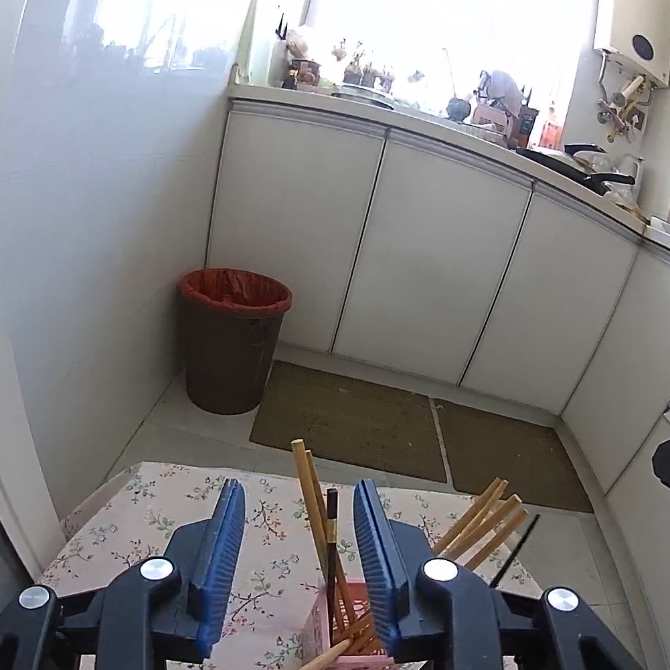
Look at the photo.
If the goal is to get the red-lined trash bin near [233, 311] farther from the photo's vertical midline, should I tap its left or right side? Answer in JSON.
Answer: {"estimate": "right"}
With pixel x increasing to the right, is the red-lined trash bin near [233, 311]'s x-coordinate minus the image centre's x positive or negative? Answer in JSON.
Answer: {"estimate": "negative"}
